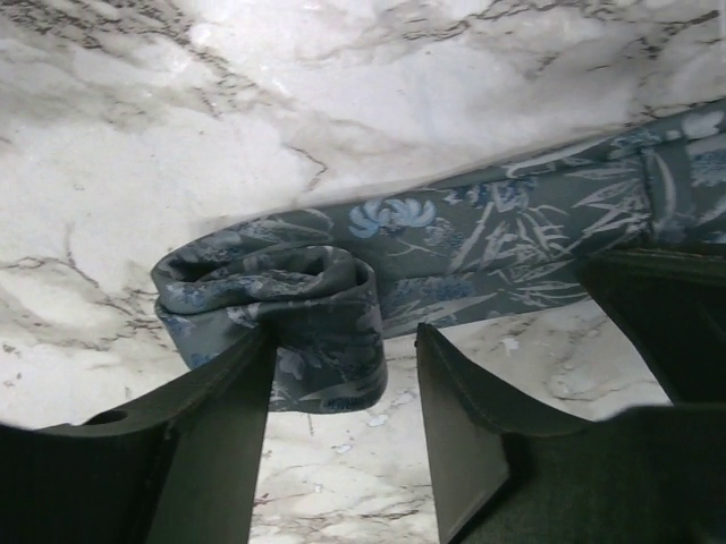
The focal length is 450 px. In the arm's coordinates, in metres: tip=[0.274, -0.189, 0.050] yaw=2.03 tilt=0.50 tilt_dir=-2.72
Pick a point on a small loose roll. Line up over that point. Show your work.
Small loose roll: pixel (284, 300)
Where the gripper would land: (346, 333)
Error right in the image ≈ -0.019 m
Error up in the image ≈ 0.014 m
Image right, in the arm's axes = (cos(yaw), sin(yaw)) = (cos(2.03), sin(2.03)) = (-0.443, 0.896)
Image up, in the arm's axes = (-sin(yaw), cos(yaw)) = (-0.896, -0.443)
Move = error right * image right + error up * image up = -0.019 * (-0.443, 0.896) + 0.014 * (-0.896, -0.443) = (-0.004, -0.023) m
Goal = tip + move = (0.274, -0.189) + (-0.004, -0.023) = (0.270, -0.212) m
Length of the move = sqrt((-0.004)^2 + (-0.023)^2) = 0.023 m
Lined up already (within 0.02 m)? 0.023 >= 0.02, so no
